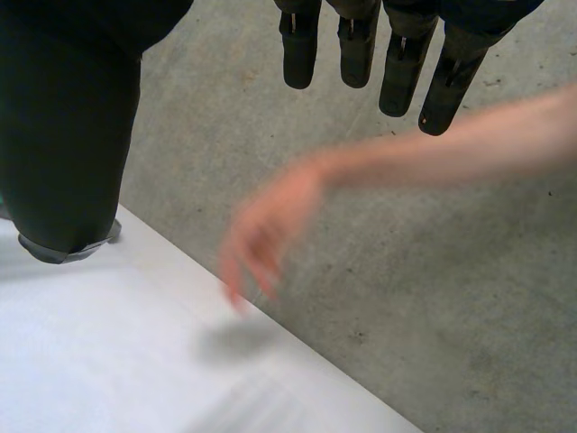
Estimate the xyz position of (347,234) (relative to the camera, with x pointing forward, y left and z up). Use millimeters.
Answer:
(667, -116, -38)

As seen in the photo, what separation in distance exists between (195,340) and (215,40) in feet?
2.09

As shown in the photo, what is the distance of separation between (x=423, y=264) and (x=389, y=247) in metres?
0.06

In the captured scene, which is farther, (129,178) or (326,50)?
(129,178)

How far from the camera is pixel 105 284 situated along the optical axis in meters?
0.52

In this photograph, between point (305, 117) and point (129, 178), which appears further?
point (129, 178)

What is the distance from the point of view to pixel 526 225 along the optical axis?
563mm

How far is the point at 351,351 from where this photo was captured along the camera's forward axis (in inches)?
25.83

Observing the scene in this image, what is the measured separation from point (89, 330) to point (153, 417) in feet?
0.45

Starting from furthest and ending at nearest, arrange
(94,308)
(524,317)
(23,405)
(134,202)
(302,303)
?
(134,202)
(302,303)
(524,317)
(94,308)
(23,405)

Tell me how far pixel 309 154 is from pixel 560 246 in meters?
0.44

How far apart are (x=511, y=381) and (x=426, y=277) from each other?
0.20 metres

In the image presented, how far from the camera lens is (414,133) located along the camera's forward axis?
632 mm

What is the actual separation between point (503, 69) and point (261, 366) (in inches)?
24.27

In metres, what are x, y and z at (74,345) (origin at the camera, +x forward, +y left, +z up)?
(0.386, 0.232, -0.144)

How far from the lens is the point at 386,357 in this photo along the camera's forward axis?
0.63 metres

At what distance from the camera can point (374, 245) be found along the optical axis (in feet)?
2.13

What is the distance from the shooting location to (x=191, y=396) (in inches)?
15.92

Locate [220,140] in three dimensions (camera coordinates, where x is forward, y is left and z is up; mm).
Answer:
(775, 141, 160)

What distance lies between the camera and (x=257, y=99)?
747 millimetres

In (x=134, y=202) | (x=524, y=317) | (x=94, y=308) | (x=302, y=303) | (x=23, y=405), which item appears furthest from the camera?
(x=134, y=202)

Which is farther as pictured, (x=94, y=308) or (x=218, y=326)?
(x=218, y=326)

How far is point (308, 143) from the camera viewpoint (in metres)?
0.70
